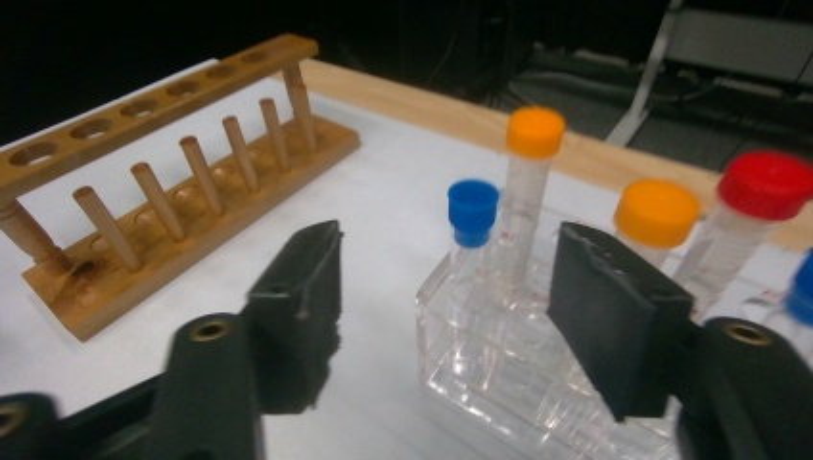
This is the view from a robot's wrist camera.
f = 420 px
Prompt: quick check: the blue cap seen at (472, 194) or the wooden rack closer to cam?
Response: The nearer one is the blue cap.

Prompt: How long is the blue cap seen at (472, 194) from one end to the other? Roughly is fine.
Response: Roughly 2 cm.

Prompt: In this image, is the blue cap seen at (472, 194) narrower than 3 cm? Reply YES or NO.
Response: YES

